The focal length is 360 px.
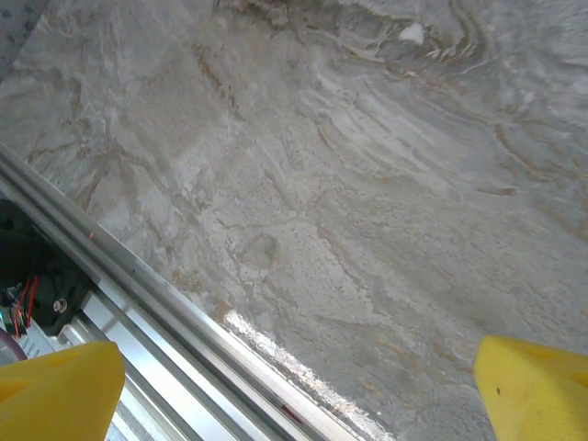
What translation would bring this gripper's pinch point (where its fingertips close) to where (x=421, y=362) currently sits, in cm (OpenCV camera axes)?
(8.3, 5.9, 14.6)

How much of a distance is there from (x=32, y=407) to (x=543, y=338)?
0.254m

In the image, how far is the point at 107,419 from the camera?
0.289 feet

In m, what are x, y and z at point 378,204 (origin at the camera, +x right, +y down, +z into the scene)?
(0.063, -0.013, 0.273)

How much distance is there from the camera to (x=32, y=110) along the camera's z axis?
0.470 meters

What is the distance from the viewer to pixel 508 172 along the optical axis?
244 millimetres

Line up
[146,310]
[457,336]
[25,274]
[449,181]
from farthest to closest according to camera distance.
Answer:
[25,274] > [146,310] > [449,181] > [457,336]

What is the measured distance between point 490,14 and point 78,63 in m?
0.467

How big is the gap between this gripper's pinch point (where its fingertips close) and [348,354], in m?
0.179

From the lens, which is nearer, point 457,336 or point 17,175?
point 457,336

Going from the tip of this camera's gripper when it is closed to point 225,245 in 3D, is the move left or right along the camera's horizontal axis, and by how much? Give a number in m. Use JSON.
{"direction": "left", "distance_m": 0.062}

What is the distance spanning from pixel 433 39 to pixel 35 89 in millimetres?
500

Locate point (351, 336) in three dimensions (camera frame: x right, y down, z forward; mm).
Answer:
(41, 84, 259)

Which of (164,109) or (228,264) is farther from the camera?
(164,109)

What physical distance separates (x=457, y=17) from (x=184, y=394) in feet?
1.245

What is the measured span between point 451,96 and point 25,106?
530 millimetres

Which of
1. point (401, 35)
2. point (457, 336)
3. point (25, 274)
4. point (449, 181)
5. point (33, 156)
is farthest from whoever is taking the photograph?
point (33, 156)

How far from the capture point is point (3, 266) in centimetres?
35.0

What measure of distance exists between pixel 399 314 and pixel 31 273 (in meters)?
0.373

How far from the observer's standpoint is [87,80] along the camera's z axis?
17.36 inches

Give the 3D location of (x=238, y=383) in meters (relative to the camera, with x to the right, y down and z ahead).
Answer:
(-0.045, 0.129, 0.284)

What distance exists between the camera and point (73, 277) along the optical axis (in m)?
0.362

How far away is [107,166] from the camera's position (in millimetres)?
394

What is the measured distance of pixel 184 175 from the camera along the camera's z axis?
350 mm

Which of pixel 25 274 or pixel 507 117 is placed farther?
pixel 25 274

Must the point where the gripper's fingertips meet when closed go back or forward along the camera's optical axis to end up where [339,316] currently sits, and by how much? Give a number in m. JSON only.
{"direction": "forward", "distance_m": 0.172}

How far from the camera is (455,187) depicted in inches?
10.05
